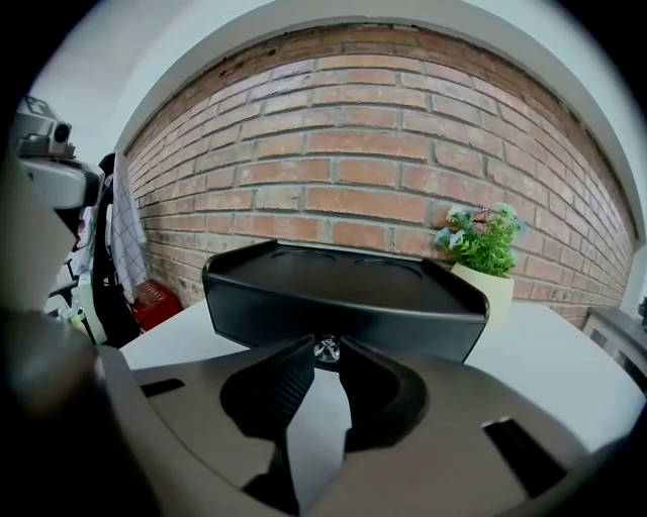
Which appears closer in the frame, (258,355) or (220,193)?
(258,355)

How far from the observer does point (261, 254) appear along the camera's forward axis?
0.595 ft

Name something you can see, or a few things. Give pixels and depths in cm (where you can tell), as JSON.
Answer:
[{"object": "box", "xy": [344, 288], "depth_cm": 12.8}, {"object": "small silver knob", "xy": [326, 350]}]

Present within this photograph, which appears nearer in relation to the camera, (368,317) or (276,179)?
(368,317)

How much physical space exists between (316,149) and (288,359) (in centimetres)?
34.0

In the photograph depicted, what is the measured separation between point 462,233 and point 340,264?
0.685 ft

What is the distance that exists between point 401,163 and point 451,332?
286 millimetres

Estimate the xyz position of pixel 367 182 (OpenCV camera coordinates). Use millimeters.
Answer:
(79, -145, 266)

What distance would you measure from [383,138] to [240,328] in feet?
1.217

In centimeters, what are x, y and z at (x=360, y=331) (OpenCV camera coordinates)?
(2.5, 5.2, 10.1)

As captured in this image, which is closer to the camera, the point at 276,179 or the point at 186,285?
the point at 276,179

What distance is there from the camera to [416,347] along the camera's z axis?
3.85 inches

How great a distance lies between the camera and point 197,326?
0.474 feet

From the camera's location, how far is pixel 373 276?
14.8 cm

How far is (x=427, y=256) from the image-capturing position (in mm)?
272

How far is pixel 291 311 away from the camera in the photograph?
108 mm

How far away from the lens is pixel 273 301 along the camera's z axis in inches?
4.30

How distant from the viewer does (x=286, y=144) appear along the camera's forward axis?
0.923 ft
